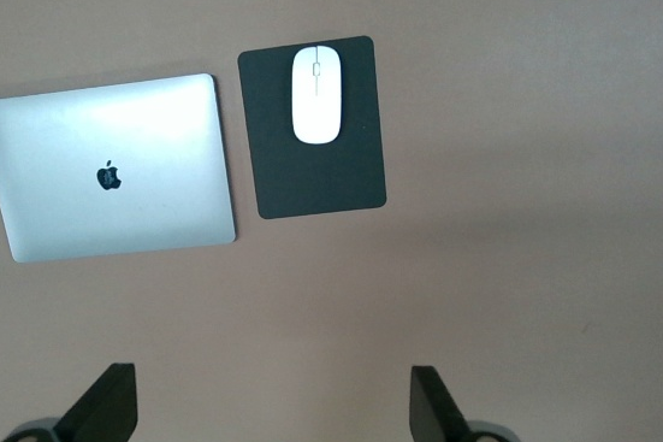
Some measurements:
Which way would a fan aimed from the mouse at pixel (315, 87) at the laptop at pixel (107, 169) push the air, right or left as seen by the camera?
left

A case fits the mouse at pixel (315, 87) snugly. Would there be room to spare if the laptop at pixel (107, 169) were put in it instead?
no

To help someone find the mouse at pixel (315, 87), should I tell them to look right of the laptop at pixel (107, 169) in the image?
yes

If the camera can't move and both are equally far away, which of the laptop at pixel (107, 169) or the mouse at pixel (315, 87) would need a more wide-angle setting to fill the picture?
the laptop

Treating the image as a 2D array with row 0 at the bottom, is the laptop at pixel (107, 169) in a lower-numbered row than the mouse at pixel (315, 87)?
yes

